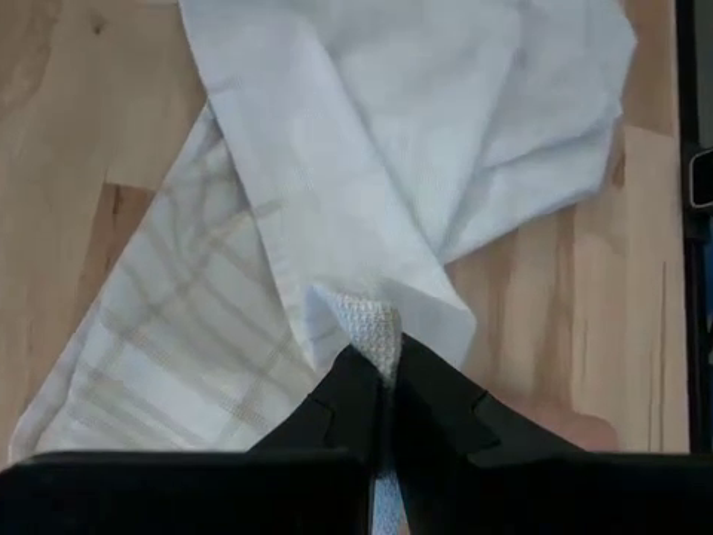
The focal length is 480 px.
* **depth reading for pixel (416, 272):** 30.0 centimeters.
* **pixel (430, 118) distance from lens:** 33.8 centimeters.
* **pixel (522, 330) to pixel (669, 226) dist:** 15.9 centimeters.
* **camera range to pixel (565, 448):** 5.9 centimeters.
